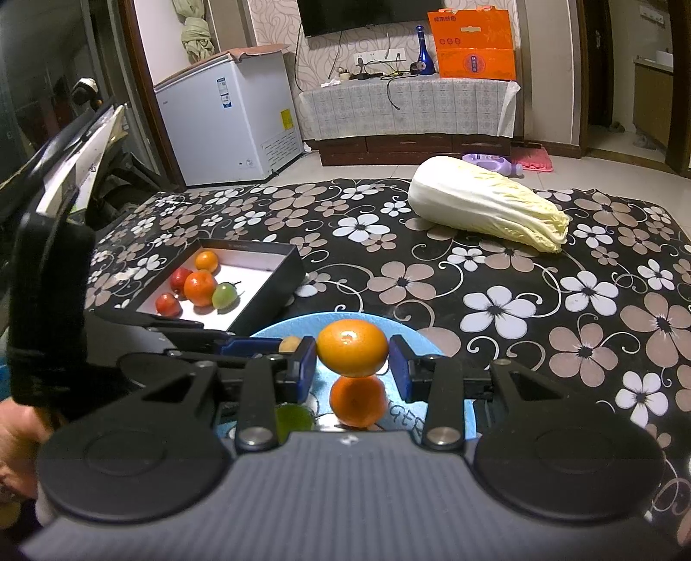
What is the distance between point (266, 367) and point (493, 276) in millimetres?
286

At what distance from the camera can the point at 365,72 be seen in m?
1.84

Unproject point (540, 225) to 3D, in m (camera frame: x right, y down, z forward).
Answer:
(0.210, -0.044, 0.310)

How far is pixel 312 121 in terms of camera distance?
5.908ft

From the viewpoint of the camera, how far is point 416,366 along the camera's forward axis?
0.10 metres

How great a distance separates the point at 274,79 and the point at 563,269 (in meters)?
2.11

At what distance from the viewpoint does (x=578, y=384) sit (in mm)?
195

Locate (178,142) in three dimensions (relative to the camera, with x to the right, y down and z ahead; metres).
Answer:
(-1.252, -0.897, 1.972)

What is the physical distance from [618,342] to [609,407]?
7.0 cm

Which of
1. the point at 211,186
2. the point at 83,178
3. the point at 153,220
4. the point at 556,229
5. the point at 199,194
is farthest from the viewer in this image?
the point at 211,186

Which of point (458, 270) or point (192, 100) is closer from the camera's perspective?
point (458, 270)

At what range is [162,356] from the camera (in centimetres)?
13.3

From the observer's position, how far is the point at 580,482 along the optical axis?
0.04 meters

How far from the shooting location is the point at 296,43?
1.85 m

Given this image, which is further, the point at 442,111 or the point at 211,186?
the point at 211,186

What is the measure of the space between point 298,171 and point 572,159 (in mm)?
1808

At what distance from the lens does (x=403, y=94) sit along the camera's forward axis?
4.936 ft

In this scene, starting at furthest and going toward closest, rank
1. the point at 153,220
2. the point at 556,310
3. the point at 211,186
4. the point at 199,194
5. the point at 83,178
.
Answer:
the point at 211,186, the point at 83,178, the point at 199,194, the point at 153,220, the point at 556,310

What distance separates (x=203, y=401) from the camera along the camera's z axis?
2.61 inches

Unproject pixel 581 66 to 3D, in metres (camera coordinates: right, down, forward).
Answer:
(1.379, -1.192, 1.262)

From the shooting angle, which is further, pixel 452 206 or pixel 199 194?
pixel 199 194

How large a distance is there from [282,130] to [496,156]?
138.5cm

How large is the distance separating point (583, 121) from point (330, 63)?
1.73 m
